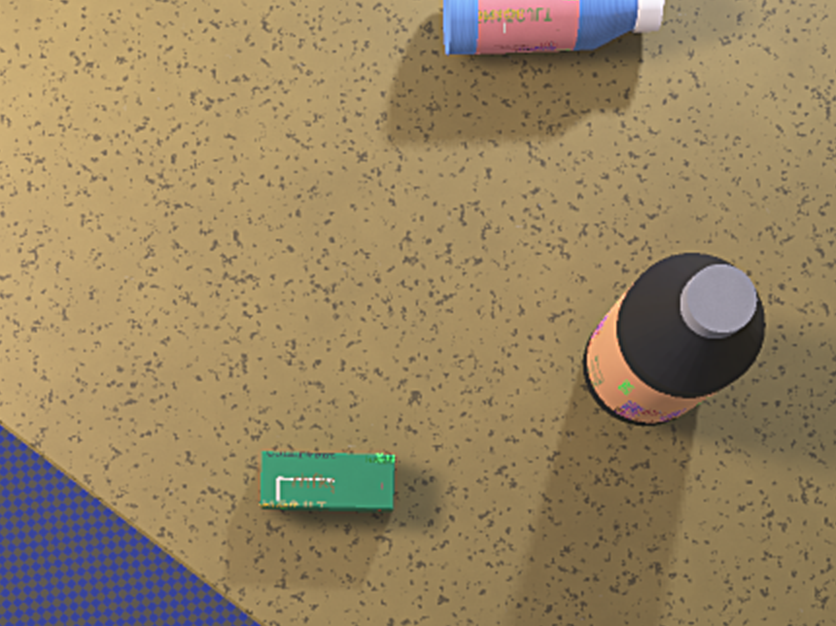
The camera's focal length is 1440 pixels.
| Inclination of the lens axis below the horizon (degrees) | 77 |
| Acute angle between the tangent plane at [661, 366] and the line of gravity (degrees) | 32 |
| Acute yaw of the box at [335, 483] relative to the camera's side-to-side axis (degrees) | 1 |
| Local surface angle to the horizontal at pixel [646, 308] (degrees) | 58 |
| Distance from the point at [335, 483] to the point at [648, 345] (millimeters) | 183 |
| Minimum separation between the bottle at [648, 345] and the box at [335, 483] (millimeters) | 112 |
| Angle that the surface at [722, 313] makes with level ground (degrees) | 0 |
